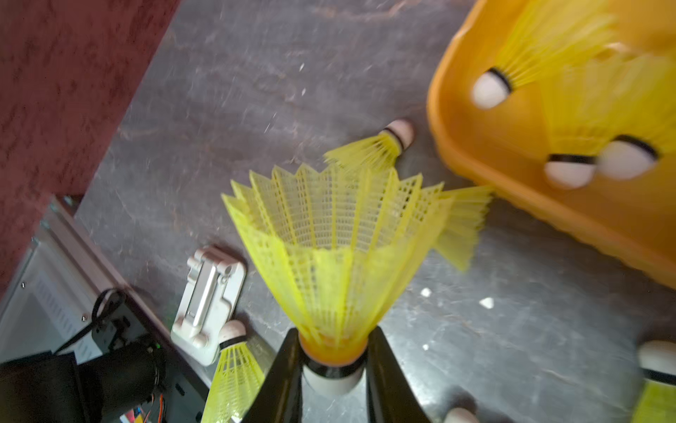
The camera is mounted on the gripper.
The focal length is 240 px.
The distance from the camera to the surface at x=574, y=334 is 7.2 inches.
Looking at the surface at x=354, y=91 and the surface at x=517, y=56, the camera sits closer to the surface at x=517, y=56.
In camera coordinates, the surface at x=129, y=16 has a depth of 14.0 inches.
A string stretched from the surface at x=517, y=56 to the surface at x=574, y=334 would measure 8.0 inches.
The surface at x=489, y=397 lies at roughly 7.6 inches from the camera.
